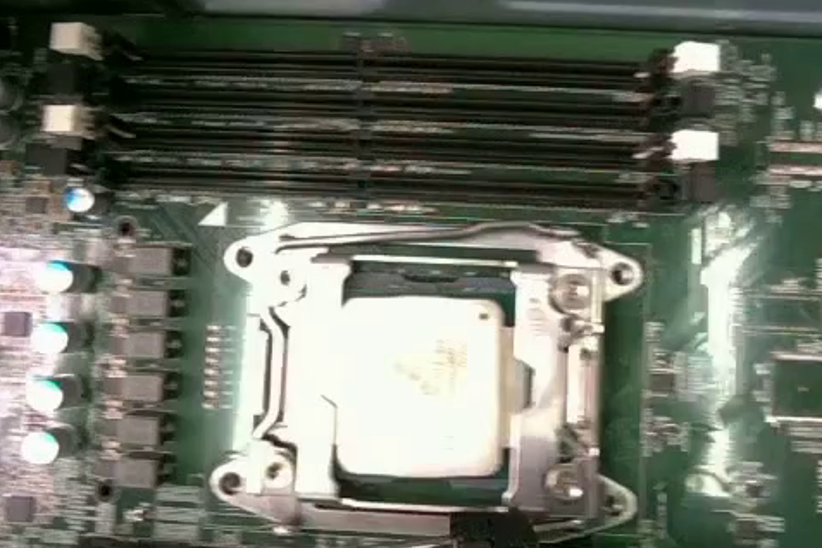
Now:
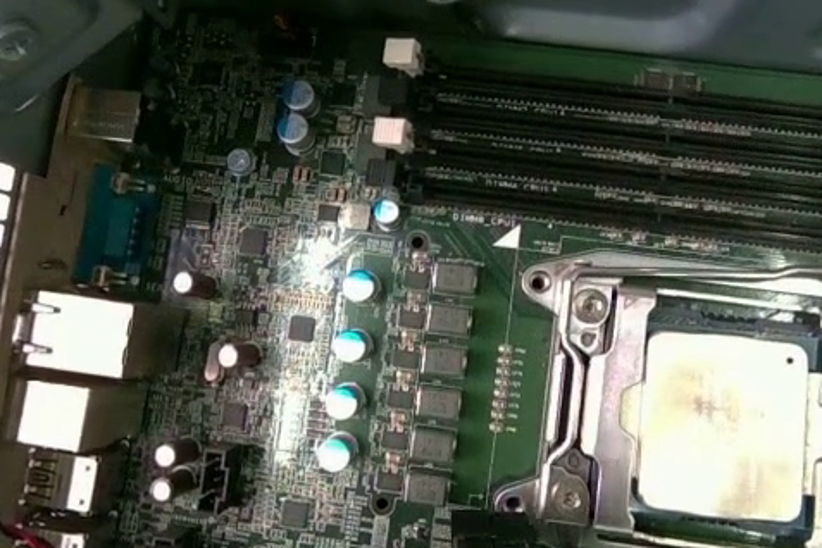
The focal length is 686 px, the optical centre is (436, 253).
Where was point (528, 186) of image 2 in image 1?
[230, 163]
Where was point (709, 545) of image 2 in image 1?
[416, 505]
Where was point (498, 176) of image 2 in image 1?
[200, 155]
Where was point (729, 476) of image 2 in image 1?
[429, 435]
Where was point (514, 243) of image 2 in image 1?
[220, 221]
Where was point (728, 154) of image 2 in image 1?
[424, 113]
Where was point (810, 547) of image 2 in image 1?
[513, 498]
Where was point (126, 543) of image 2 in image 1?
out of view
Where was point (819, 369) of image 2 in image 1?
[510, 323]
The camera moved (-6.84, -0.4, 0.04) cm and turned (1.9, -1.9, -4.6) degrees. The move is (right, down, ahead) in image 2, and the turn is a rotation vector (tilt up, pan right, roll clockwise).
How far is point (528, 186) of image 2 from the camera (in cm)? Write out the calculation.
In image 1: (230, 163)
Lens distortion: small
Corrected for the turn = (230, 163) rotated by (-1.9, 1.9, 4.6) degrees = (262, 172)
Disparity in x = 262 - 528 = -266 px
Pixels from centre = 262 - 436 = -174 px
Depth = (focal length × move right - pixels from centre × move ahead) / disparity = (686 × (-6.84) - (-174) × 0.04) / (-266) = (-4692.24 - (-6.96)) / (-266) = -4685.28 / (-266) = 17.6 cm
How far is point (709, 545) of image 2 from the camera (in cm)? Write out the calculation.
In image 1: (416, 505)
Lens distortion: small
Corrected for the turn = (416, 505) rotated by (-1.9, 1.9, 4.6) degrees = (417, 529)
Disparity in x = 417 - 709 = -292 px
Pixels from centre = 417 - 436 = -19 px
Depth = (focal length × move right - pixels from centre × move ahead) / disparity = (686 × (-6.84) - (-19) × 0.04) / (-292) = (-4692.24 - (-0.76)) / (-292) = -4691.48 / (-292) = 16.1 cm
